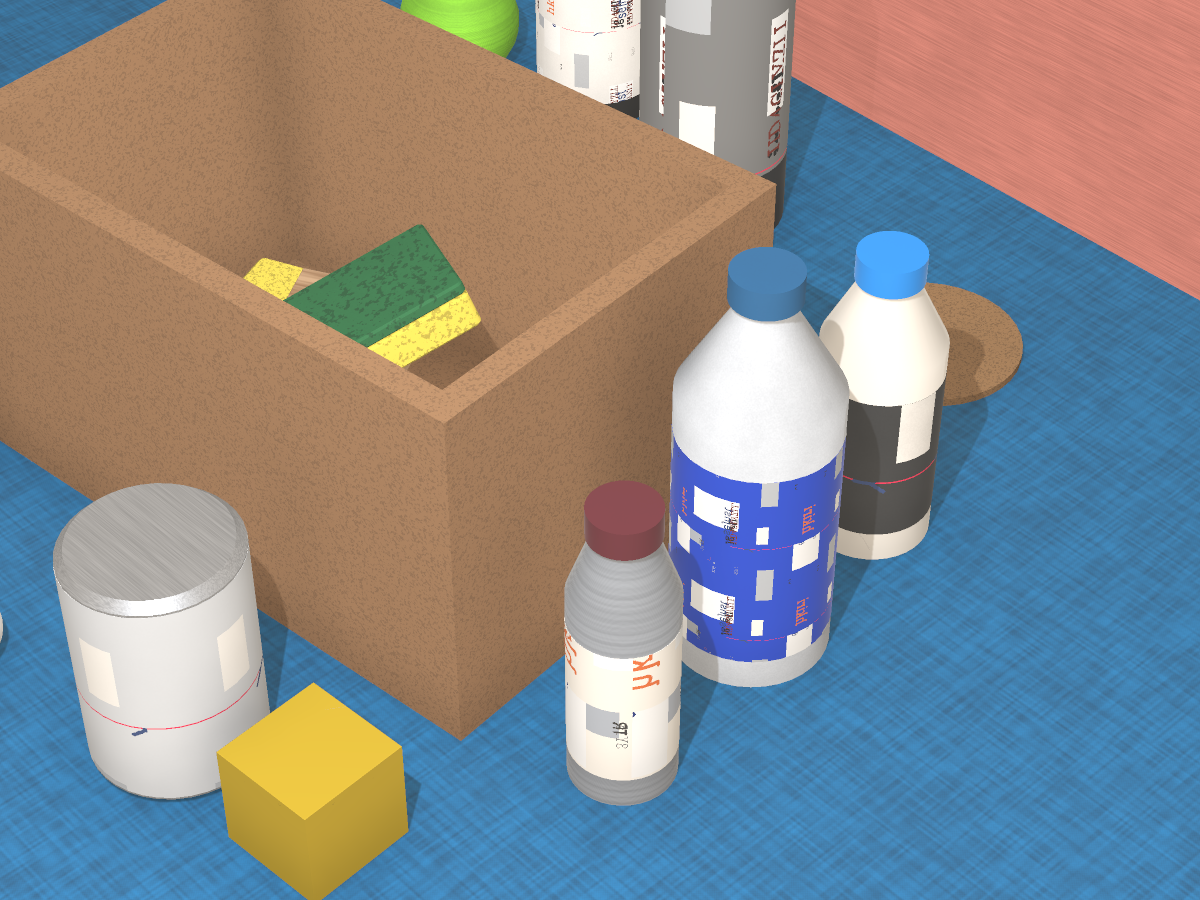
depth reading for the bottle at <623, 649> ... 36.8 inches.
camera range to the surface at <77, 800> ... 39.2 inches.
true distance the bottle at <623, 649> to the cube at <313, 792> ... 5.0 inches.
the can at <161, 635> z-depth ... 36.6 inches.
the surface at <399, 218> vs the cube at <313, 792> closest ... The cube at <313, 792>.
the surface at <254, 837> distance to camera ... 37.9 inches.
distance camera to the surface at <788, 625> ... 40.2 inches.
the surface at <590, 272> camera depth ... 43.8 inches.
